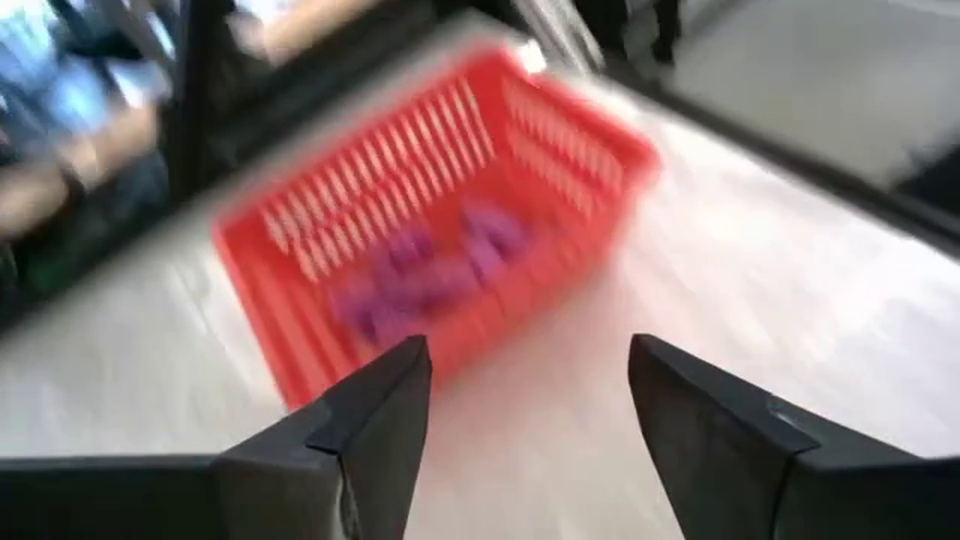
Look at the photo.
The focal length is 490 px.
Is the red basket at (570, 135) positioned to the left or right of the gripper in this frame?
Right.
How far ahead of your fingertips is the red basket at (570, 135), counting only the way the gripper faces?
10.6 centimetres.
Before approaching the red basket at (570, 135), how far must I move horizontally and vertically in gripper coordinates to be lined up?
Right 2.4 centimetres; up 4.1 centimetres.
